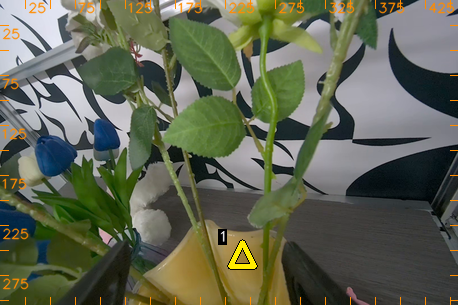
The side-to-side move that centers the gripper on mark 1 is 2.5 cm to the right.
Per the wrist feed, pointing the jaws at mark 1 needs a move down.
